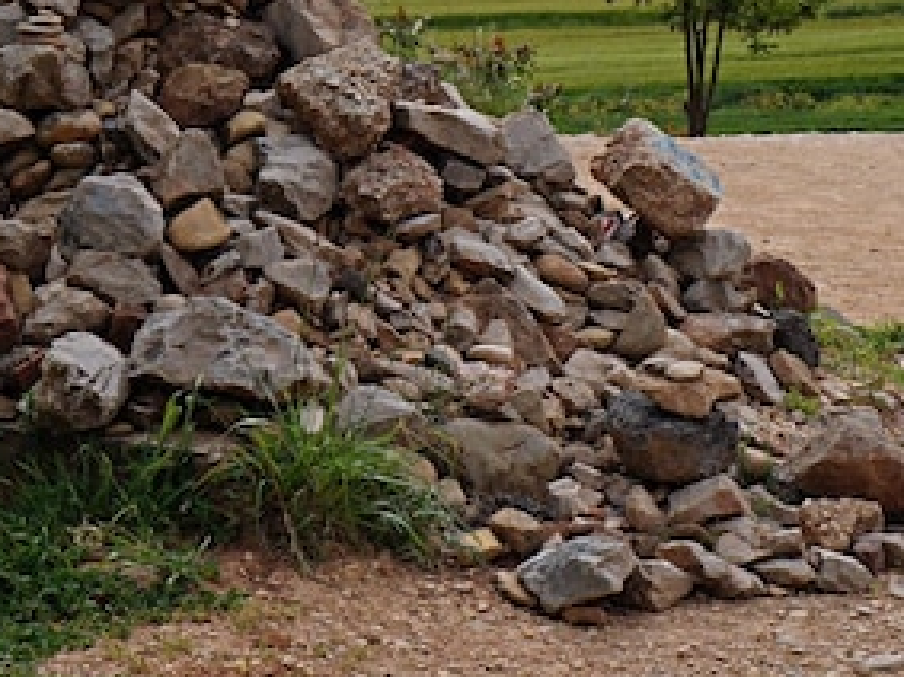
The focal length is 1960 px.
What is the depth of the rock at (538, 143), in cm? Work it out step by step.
Opposite edges: (511, 112), (561, 189)
Actual span ≈ 34.1 cm
Span in pixels = √((561 − 511)² + (189 − 112)²) = 92 px
Distance = focal length × actual span / span in pixels = 1960 × 34.1 / 92 = 726.5 cm
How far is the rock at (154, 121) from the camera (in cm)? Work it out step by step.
Opposite edges: (124, 102), (175, 146)
Actual span ≈ 21.0 cm
Span in pixels = √((175 − 124)² + (146 − 102)²) = 67 px
Distance = focal length × actual span / span in pixels = 1960 × 21.0 / 67 = 614.3 cm
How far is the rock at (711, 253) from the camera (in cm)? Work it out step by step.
Opposite edges: (670, 253), (752, 253)
Actual span ≈ 30.0 cm
Span in pixels = 752 − 670 = 82 px
Distance = focal length × actual span / span in pixels = 1960 × 30.0 / 82 = 717.1 cm
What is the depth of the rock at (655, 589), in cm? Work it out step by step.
Opposite edges: (625, 585), (695, 585)
Actual span ≈ 18.4 cm
Span in pixels = 695 − 625 = 70 px
Distance = focal length × actual span / span in pixels = 1960 × 18.4 / 70 = 515.2 cm
